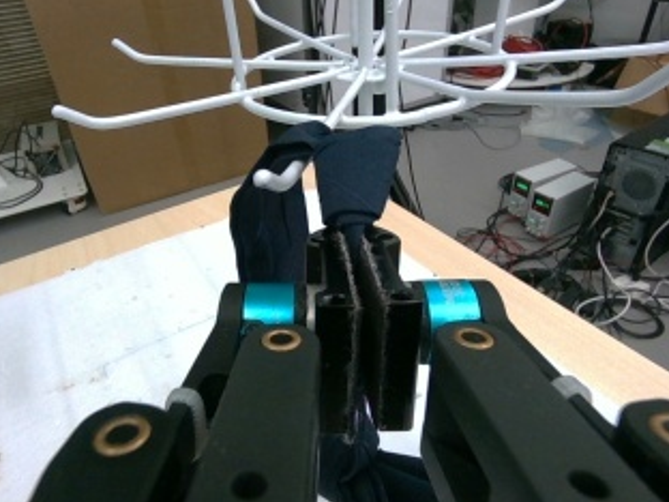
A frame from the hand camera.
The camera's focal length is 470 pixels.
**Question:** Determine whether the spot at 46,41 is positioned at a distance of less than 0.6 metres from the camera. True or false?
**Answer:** False

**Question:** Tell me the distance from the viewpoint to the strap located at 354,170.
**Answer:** Looks like 0.11 metres.

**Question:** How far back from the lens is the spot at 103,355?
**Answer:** Somewhere near 0.33 metres.

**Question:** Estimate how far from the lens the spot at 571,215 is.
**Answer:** 1.56 metres, roughly.

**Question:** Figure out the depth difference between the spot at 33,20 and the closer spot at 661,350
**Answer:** Roughly 0.19 metres.

